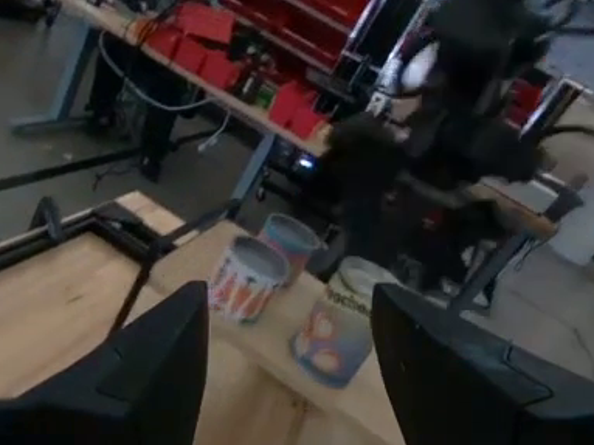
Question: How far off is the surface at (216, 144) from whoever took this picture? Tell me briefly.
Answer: The surface at (216, 144) has a depth from the camera of 3.96 metres.

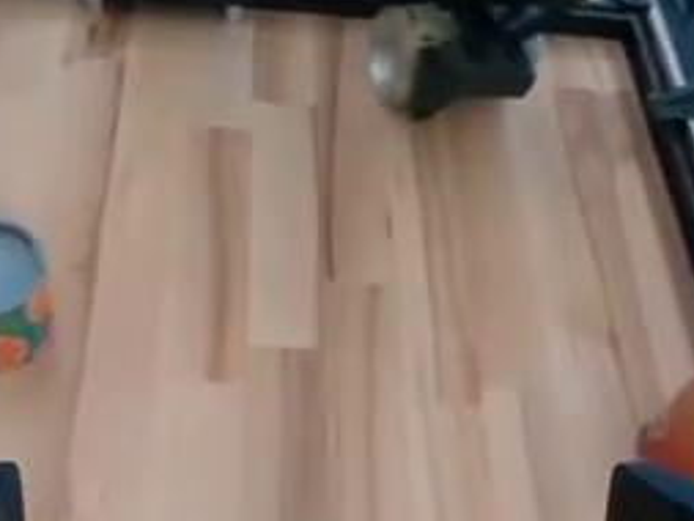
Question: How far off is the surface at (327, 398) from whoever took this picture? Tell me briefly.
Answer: The surface at (327, 398) has a depth from the camera of 0.51 metres.

